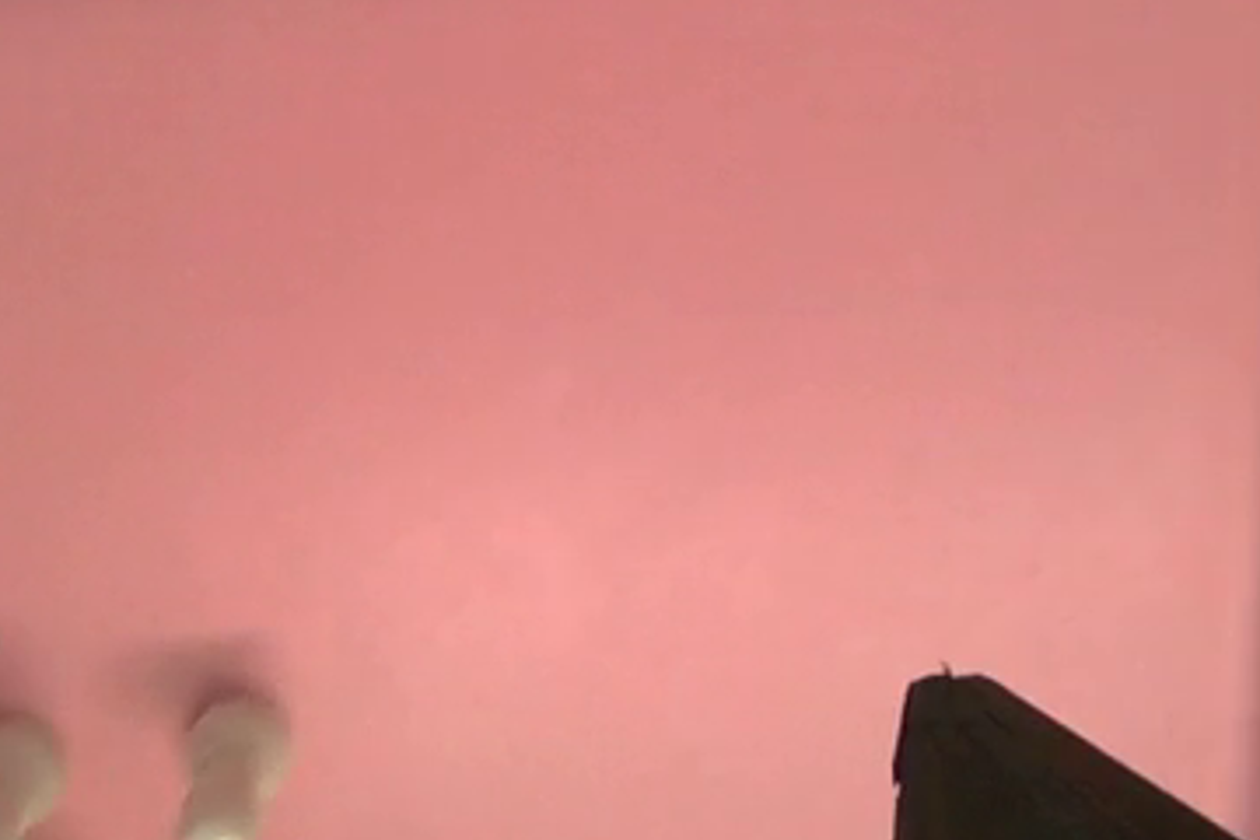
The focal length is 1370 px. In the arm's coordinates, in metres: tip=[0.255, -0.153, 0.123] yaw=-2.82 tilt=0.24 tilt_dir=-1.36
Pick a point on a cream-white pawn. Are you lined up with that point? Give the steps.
Cream-white pawn: at (239, 743)
Spot straight below the gripper: (422, 363)
Offset right in the image ≈ -0.029 m
Offset up in the image ≈ -0.060 m
Image right, in the arm's axes = (cos(yaw), sin(yaw)) = (cos(-2.82), sin(-2.82)) = (-0.949, -0.316)
Image up, in the arm's axes = (-sin(yaw), cos(yaw)) = (0.316, -0.949)
Move = offset right · image right + offset up · image up = -0.029 · (-0.949, -0.316) + (-0.060) · (0.316, -0.949) = (0.009, 0.066) m
Goal = tip + move = (0.255, -0.153) + (0.009, 0.066) = (0.264, -0.087) m
Distance to move = √(0.009² + 0.066²) = 0.067 m
Lined up (within 0.02 m)? 0.067 ≥ 0.02, so no
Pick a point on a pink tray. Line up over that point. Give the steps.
Pink tray: at (565, 61)
Spot straight below the gripper: (422, 363)
Offset right in the image ≈ 0.020 m
Offset up in the image ≈ 0.044 m
Image right, in the arm's axes = (cos(yaw), sin(yaw)) = (cos(-2.82), sin(-2.82)) = (-0.949, -0.316)
Image up, in the arm's axes = (-sin(yaw), cos(yaw)) = (0.316, -0.949)
Move = offset right · image right + offset up · image up = 0.020 · (-0.949, -0.316) + 0.044 · (0.316, -0.949) = (-0.005, -0.048) m
Goal = tip + move = (0.255, -0.153) + (-0.005, -0.048) = (0.250, -0.201) m
Distance to move = √((-0.005)² + (-0.048)²) = 0.048 m
Already lined up (within 0.02 m)? 0.048 ≥ 0.02, so no
